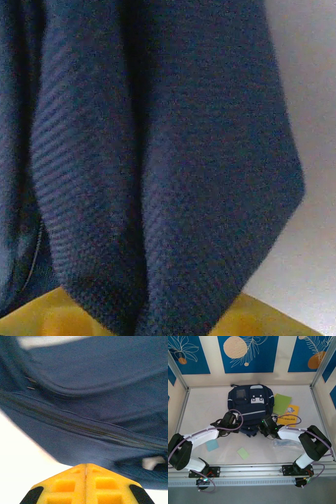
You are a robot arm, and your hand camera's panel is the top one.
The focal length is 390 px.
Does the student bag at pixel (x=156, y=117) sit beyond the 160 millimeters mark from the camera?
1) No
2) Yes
1)

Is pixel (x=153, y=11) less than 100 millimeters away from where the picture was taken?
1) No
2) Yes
2)

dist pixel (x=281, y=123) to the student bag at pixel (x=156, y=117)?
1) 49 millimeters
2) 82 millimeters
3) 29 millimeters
3)

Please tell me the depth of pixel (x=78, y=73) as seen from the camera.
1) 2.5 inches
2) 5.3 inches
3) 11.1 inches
1)

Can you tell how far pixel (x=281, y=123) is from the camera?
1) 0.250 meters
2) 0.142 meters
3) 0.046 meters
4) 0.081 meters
4)

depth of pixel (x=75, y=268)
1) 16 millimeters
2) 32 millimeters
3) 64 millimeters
3)

